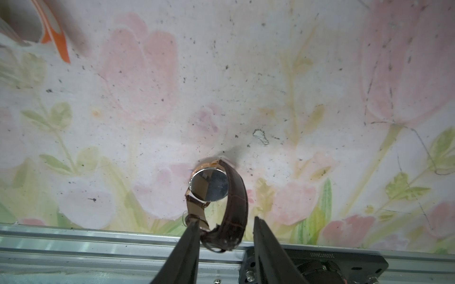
> Follow the gripper's pointing line: does it get within 1 cm of the watch at pixel [209, 184]?
no
